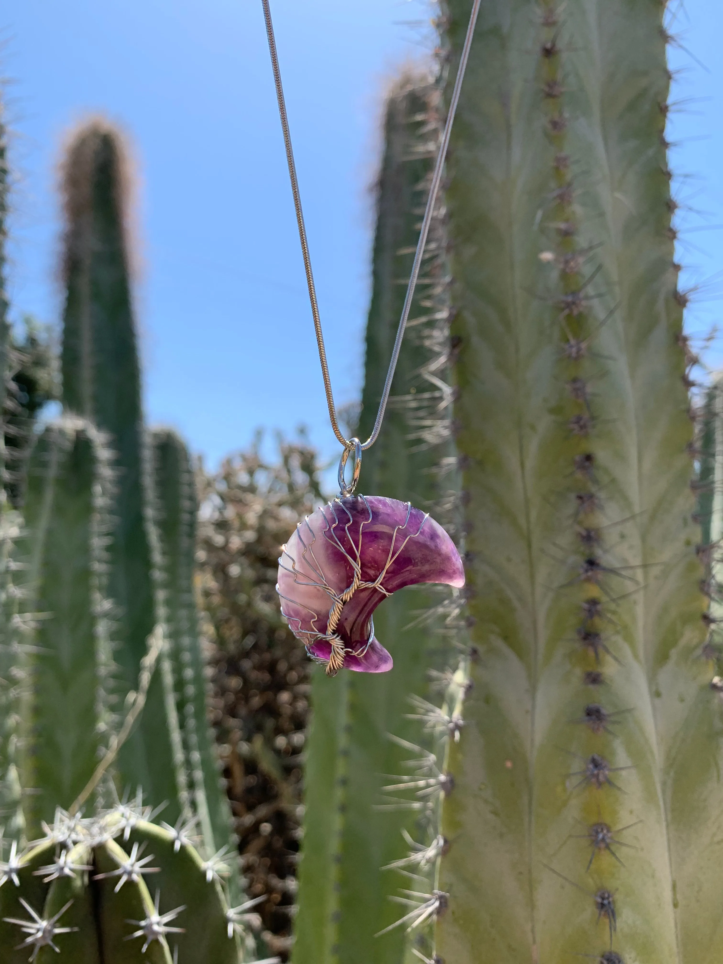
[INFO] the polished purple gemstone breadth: 0.026 metres
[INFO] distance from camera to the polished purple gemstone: 0.169 metres
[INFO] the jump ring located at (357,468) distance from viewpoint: 0.178 metres
